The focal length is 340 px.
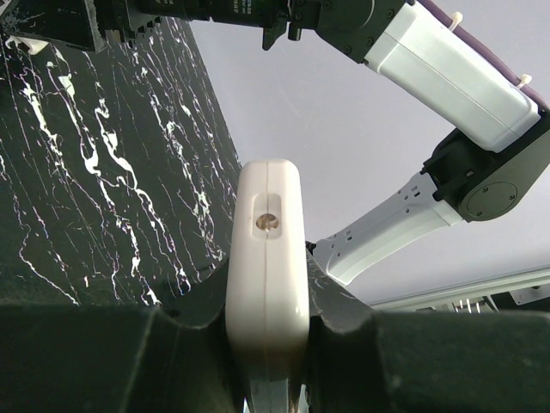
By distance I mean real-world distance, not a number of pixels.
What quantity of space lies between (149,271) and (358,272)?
0.27 meters

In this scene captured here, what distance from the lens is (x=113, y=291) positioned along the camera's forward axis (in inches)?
11.37

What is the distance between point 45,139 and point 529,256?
93.3 cm

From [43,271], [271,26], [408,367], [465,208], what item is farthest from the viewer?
[465,208]

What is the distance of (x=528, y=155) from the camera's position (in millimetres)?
316

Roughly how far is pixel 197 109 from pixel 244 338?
578mm

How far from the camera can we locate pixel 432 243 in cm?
79.0

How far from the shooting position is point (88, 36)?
248 mm

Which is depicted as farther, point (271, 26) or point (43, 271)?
point (271, 26)

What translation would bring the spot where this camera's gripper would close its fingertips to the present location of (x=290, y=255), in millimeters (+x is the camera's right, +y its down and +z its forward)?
(5, -10, -79)

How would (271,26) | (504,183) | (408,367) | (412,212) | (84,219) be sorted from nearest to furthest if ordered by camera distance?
(408,367), (271,26), (84,219), (504,183), (412,212)

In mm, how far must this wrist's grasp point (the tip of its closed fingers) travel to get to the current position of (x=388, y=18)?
206

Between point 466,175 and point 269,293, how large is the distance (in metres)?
0.36

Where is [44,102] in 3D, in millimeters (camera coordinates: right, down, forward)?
(-192, -89, 275)

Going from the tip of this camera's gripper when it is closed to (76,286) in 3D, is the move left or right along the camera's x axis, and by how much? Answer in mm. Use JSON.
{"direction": "left", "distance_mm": 152}

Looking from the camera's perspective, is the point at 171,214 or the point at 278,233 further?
the point at 171,214

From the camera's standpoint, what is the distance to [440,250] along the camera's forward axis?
0.79 meters

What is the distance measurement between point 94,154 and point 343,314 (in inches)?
12.25

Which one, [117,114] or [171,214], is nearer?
[117,114]

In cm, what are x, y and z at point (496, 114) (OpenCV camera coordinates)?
(20.3, -8.8, 30.5)

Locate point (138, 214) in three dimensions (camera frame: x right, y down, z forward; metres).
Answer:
(-0.145, 0.005, 0.352)

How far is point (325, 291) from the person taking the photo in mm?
93

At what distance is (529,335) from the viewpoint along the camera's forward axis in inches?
1.29

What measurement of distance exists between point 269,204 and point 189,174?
429 millimetres

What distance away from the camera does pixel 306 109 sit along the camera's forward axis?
0.75 meters

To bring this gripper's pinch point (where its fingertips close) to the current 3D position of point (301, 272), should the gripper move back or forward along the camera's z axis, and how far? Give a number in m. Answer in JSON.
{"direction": "back", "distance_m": 0.079}

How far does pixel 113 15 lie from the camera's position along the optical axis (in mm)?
247
